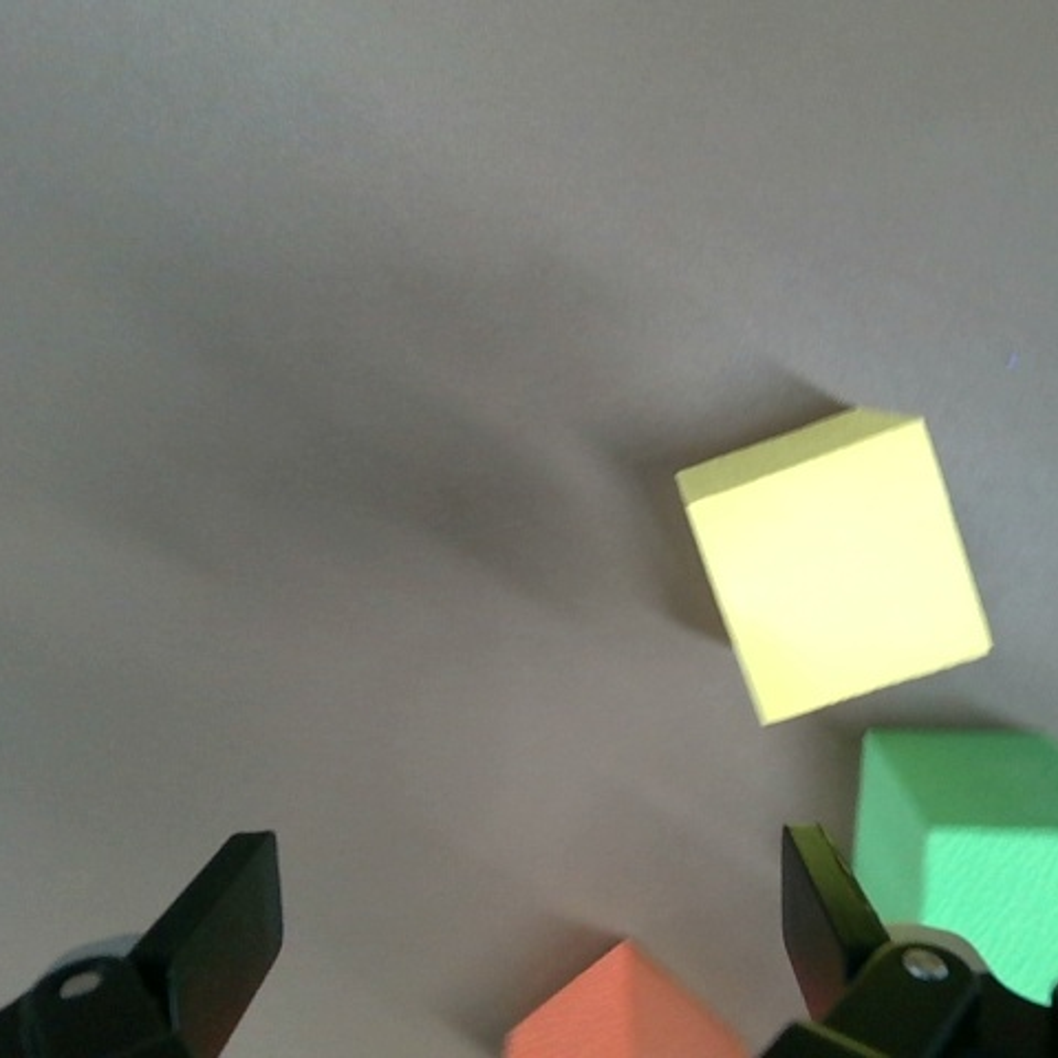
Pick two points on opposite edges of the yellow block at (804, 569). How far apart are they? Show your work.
Physical span ≈ 6.1 cm
Edge pixels: (717, 599), (954, 520)
Span in the image = √((954 - 717)² + (599 - 520)²) = 250 px
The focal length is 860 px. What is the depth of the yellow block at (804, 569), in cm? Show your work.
Depth = focal length · physical span / span in the image = 860 · 6.1 / 250 = 21.0 cm
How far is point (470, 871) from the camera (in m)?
0.297
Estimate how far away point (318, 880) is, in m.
0.300
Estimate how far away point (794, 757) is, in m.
0.285
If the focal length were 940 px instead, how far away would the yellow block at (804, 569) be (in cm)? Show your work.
Depth = focal length · physical span / span in the image = 940 · 6.1 / 250 = 22.9 cm
